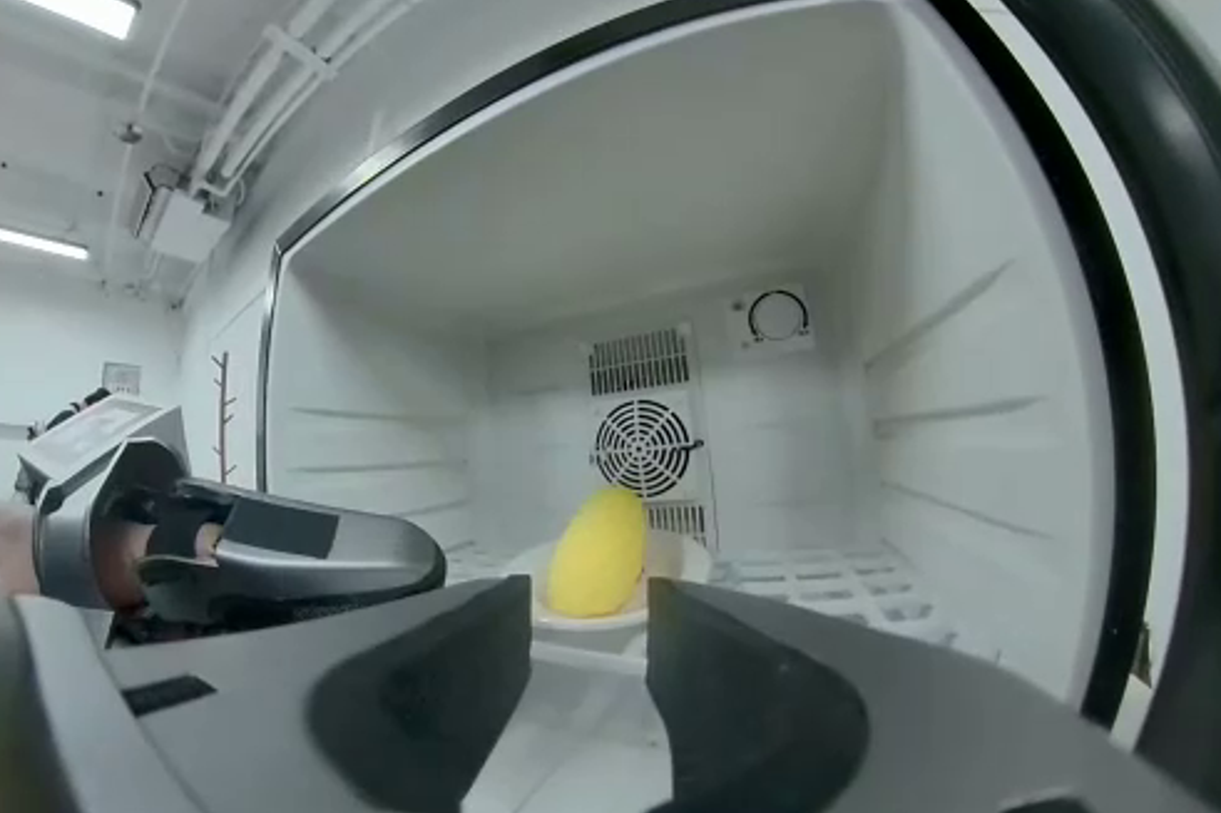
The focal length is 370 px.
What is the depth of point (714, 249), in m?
0.232
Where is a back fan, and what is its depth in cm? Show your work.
Position in the image: (645, 443)
Edge pixels: (599, 423), (688, 468)
Size in pixels = sqrt((688 - 599)**2 + (468 - 423)**2) = 100 px
Real size ~ 8.0 cm
Distance = focal length * real size / size in pixels = 370 * 8.0 / 100 = 29.6 cm
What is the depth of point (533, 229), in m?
0.204
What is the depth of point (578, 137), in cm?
14.1
